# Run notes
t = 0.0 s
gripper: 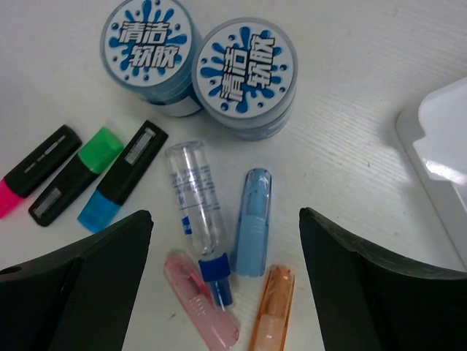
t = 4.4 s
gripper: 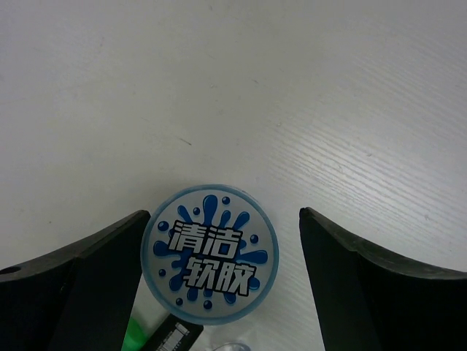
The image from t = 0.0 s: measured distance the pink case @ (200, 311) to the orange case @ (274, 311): 2 in
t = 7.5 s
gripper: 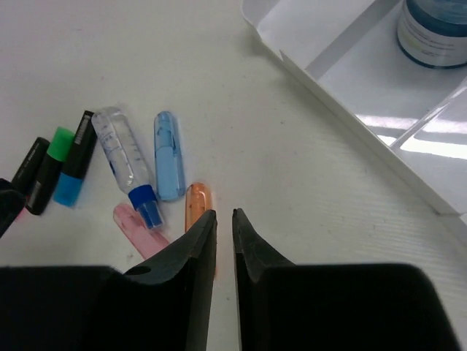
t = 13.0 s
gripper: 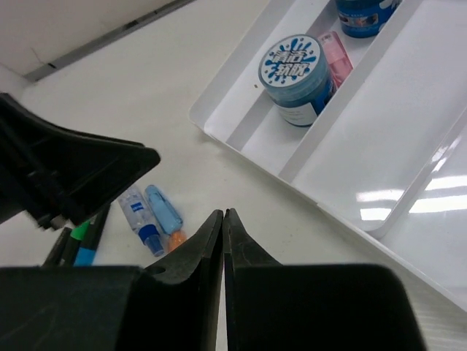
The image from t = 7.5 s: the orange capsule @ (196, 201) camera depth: 10 in
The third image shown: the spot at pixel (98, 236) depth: 12 in
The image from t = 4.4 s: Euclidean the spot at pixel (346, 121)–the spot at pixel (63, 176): 8 in
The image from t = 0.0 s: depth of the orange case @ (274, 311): 9 in
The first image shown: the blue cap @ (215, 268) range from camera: 9 in
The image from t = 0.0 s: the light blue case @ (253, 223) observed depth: 9 in
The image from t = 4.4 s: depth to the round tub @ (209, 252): 5 in
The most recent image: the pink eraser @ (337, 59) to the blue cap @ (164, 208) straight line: 11 in
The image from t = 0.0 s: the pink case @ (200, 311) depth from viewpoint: 9 in
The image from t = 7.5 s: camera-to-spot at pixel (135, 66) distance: 12 in
